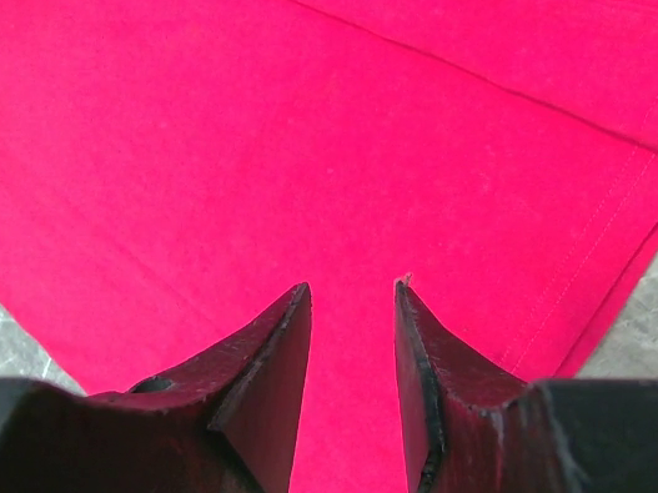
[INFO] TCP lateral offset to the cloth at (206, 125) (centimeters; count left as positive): 8.8
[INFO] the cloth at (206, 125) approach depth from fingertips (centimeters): 14.5
